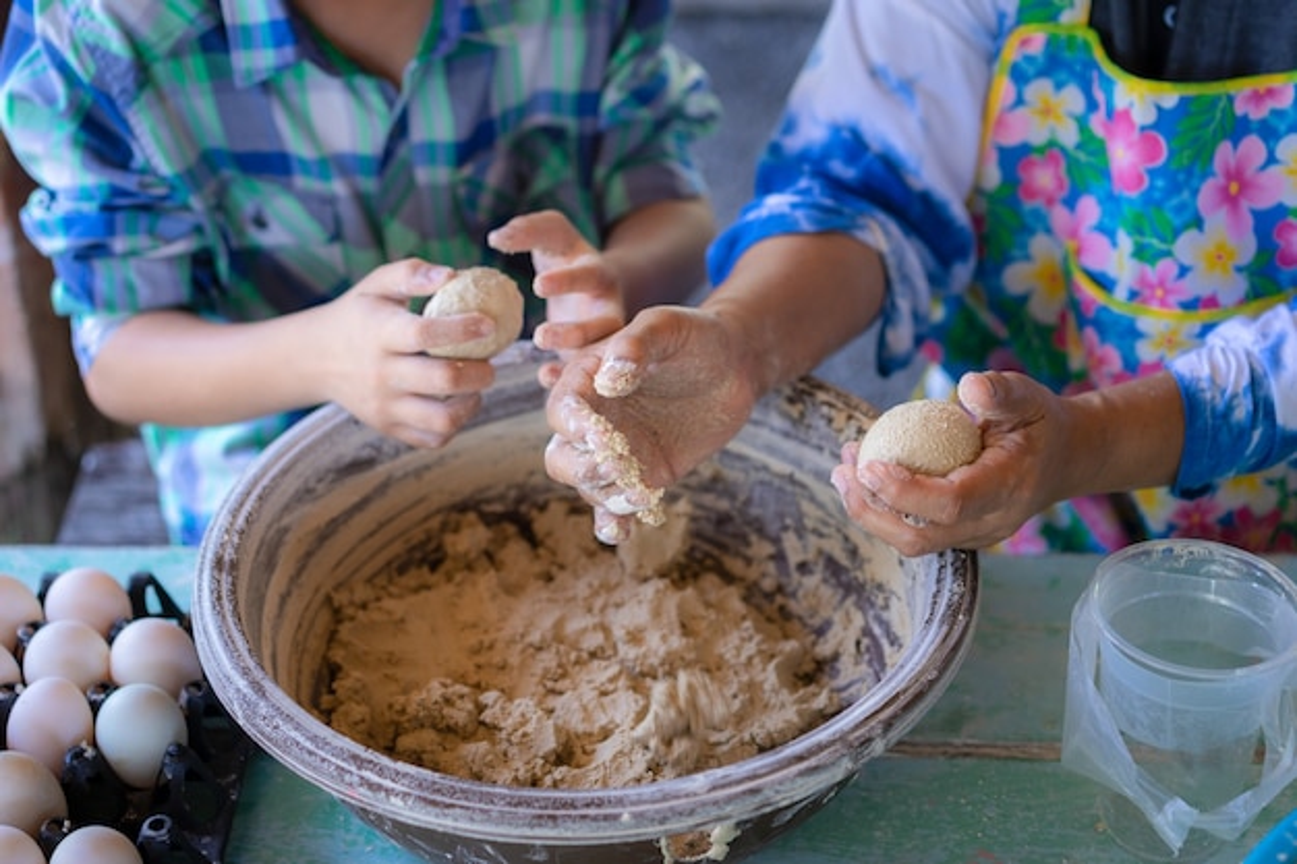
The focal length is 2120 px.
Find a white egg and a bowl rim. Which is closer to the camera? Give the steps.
White egg: at (139, 732), depth: about 109.4 cm
Bowl rim: at (529, 804), depth: about 96.0 cm
Depths: 96.0 < 109.4
Answer: bowl rim
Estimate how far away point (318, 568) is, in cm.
119.1
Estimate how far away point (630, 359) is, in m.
1.089
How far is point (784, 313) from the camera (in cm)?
125.1
